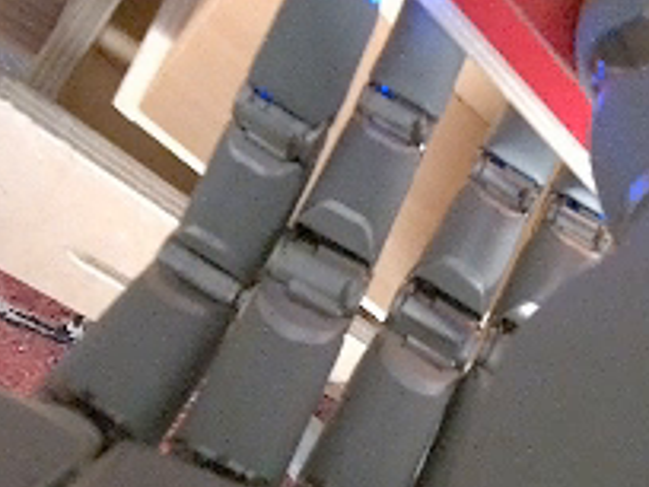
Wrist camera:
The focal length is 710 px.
ok so the spot at (x=93, y=393) and the spot at (x=303, y=151), which one is further away from the camera in this shot
=> the spot at (x=303, y=151)
Give me the range from the camera to the spot at (x=90, y=259).
=> 27.8 centimeters
Find the depth of the spot at (x=268, y=450).
=> 10.9 centimeters
Taking 30 centimeters as the threshold, is the spot at (x=389, y=119) beyond it from the camera?
=> no
What distance separates the spot at (x=268, y=450) from the spot at (x=198, y=402)?
=> 1.2 centimeters
